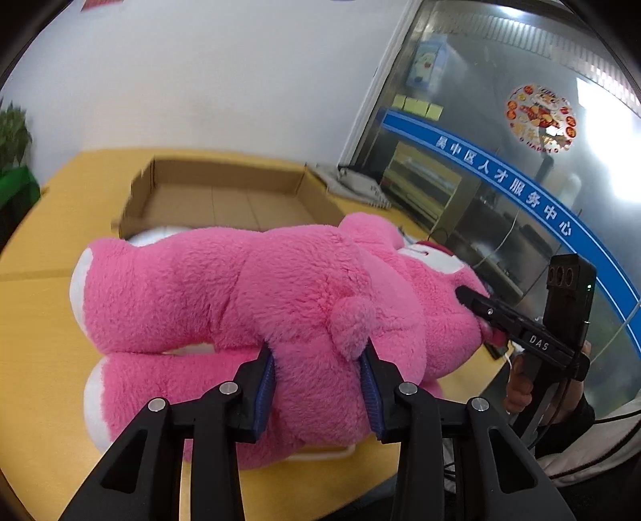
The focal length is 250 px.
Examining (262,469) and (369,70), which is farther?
(369,70)

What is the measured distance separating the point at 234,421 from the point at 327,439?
0.067 m

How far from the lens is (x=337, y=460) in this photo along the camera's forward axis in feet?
0.774

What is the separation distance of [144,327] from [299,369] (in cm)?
9.3

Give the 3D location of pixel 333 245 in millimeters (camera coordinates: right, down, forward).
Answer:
(9, -16, 131)

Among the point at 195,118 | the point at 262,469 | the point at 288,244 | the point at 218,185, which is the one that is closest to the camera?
the point at 288,244

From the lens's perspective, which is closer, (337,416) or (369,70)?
(337,416)

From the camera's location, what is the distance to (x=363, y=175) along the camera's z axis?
111.8cm

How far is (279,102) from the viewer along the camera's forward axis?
898 millimetres

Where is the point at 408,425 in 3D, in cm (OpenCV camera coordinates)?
(2.8, 4.5, 6.2)

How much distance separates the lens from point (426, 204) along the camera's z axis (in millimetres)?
994

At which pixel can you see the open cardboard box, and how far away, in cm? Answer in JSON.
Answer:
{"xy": [224, 200], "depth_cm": 56.7}

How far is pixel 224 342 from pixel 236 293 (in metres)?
0.030

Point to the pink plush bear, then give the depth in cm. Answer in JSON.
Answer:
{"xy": [257, 305], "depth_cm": 11.6}

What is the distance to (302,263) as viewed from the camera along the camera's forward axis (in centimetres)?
12.3

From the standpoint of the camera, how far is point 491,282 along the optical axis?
765mm

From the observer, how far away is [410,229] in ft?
3.123

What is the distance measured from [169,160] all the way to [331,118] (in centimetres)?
86.1

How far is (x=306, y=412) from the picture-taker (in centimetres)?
10.9
